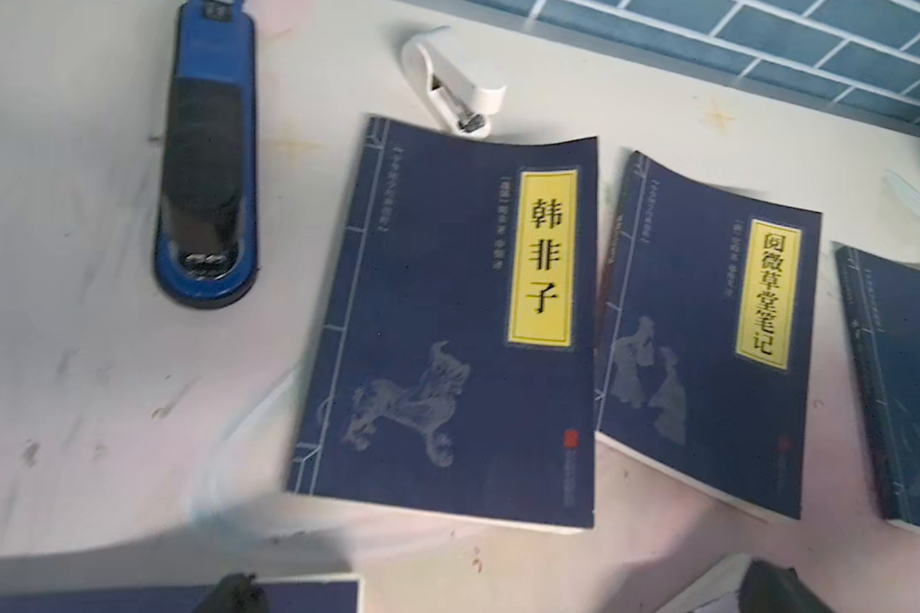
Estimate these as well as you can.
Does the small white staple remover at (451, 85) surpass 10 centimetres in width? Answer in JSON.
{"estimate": false}

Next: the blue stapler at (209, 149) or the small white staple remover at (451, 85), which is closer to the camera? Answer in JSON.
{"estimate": "blue stapler"}

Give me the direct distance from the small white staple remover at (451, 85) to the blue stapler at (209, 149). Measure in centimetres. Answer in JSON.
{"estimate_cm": 13.8}

